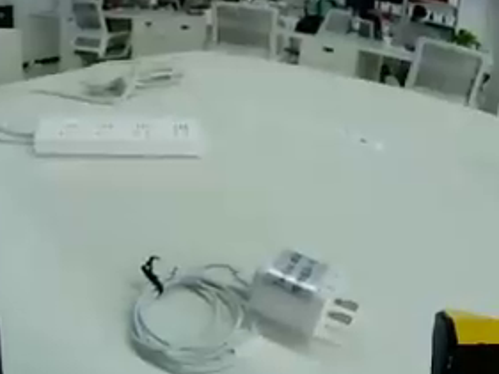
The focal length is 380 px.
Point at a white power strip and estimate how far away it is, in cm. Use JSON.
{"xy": [63, 133], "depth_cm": 43.9}
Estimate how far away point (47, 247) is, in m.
0.27
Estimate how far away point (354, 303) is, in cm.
21.0
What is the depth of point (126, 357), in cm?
18.6
